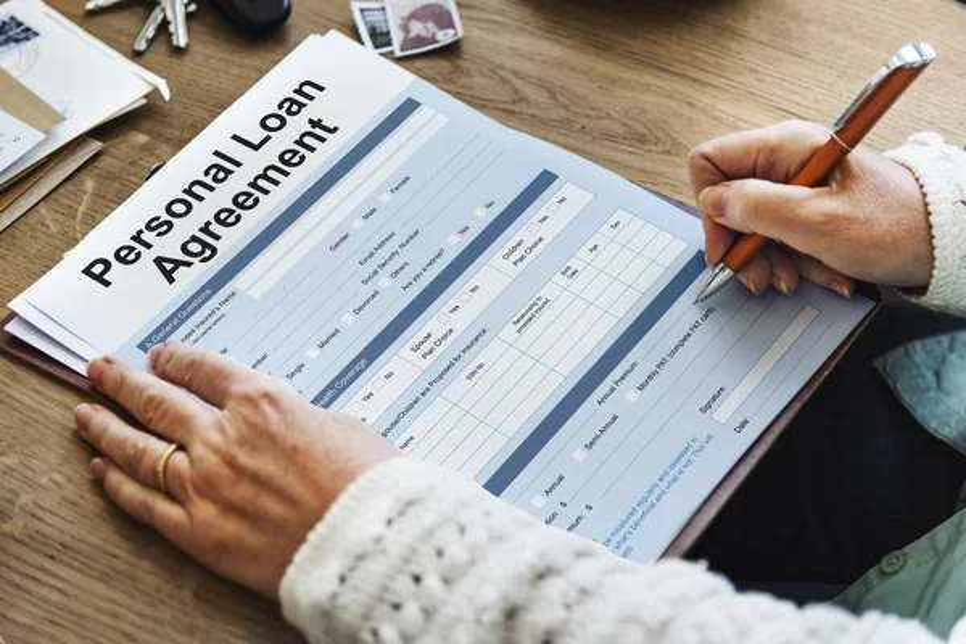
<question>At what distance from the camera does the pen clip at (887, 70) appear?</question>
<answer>roughly 57.6 cm</answer>
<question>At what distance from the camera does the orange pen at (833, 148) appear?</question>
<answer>roughly 60.8 cm</answer>
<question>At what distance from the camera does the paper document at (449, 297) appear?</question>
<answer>roughly 62.3 cm</answer>
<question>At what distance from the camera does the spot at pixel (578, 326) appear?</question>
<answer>roughly 61.8 cm</answer>
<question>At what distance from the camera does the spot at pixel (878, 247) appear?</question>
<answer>roughly 61.2 cm</answer>
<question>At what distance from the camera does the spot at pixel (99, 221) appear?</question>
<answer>roughly 64.7 cm</answer>
